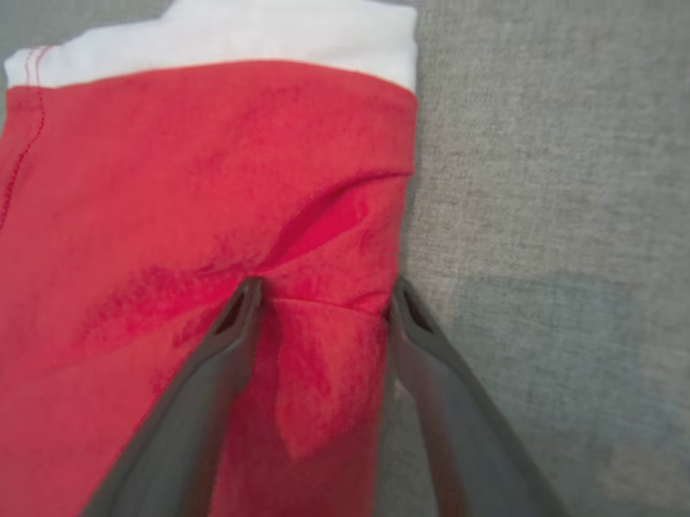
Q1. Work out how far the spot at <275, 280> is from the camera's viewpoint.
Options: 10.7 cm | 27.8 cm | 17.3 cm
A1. 10.7 cm

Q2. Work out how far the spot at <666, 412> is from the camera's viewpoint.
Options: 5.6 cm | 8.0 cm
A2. 8.0 cm

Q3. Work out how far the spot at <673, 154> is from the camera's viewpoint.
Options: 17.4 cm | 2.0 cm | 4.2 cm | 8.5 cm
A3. 8.5 cm

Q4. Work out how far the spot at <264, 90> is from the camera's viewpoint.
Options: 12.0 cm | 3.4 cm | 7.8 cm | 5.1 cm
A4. 12.0 cm

